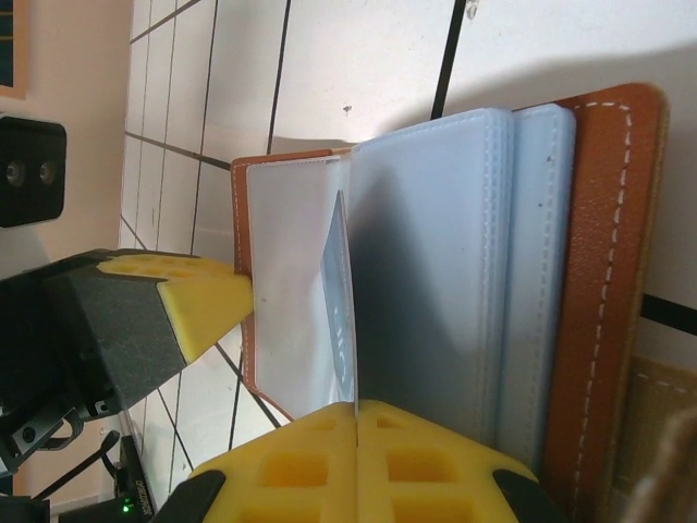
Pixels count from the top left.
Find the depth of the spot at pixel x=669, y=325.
Approximately 70 mm.
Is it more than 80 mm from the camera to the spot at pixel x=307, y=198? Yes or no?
Yes.
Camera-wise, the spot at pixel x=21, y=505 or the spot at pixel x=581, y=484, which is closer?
The spot at pixel x=581, y=484.
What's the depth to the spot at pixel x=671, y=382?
Approximately 68 mm.
